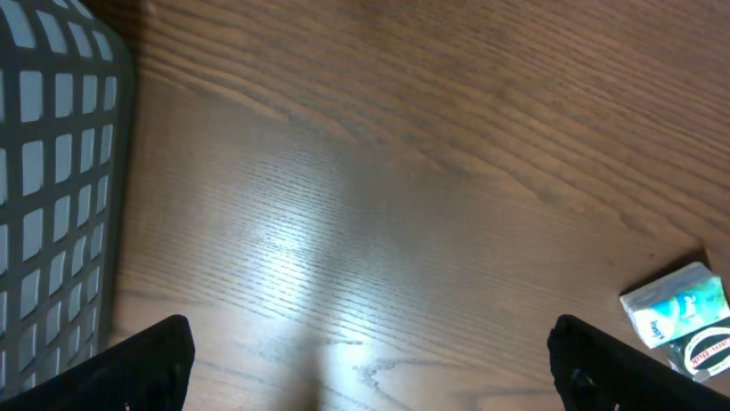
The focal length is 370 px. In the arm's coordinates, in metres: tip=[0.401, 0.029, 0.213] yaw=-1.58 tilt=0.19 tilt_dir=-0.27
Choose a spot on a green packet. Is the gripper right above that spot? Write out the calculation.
Green packet: pixel (678, 304)
Going straight down, the gripper lands at: (352, 176)
Offset right in the image: about 0.289 m
Offset up in the image: about -0.108 m
Image right, in the arm's axes = (cos(yaw), sin(yaw)) = (cos(-1.58), sin(-1.58)) = (-0.009, -1.000)
Image up, in the arm's axes = (-sin(yaw), cos(yaw)) = (1.000, -0.009)
Move = offset right * image right + offset up * image up = 0.289 * (-0.009, -1.000) + (-0.108) * (1.000, -0.009) = (-0.111, -0.288) m
Goal = tip + move = (0.401, 0.029) + (-0.111, -0.288) = (0.290, -0.259) m
Length of the move = sqrt((-0.111)^2 + (-0.288)^2) = 0.309 m
Lined up (within 0.02 m)? 0.309 >= 0.02, so no
